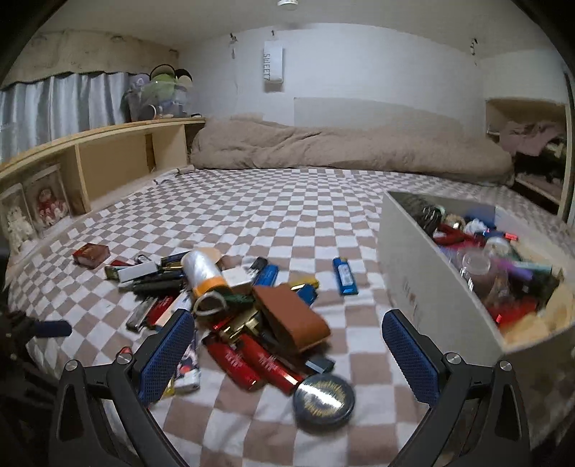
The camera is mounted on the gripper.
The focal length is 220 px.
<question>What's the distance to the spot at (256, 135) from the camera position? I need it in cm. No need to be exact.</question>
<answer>105 centimetres</answer>
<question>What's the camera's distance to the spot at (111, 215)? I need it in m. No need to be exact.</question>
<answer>0.54 metres</answer>
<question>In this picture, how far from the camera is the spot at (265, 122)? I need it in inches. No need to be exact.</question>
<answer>44 inches</answer>
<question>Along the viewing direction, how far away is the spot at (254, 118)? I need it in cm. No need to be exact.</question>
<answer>112 centimetres</answer>
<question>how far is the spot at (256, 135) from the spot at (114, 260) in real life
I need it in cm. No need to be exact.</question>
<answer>95 centimetres</answer>
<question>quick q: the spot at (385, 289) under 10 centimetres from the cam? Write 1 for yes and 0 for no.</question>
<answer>0</answer>
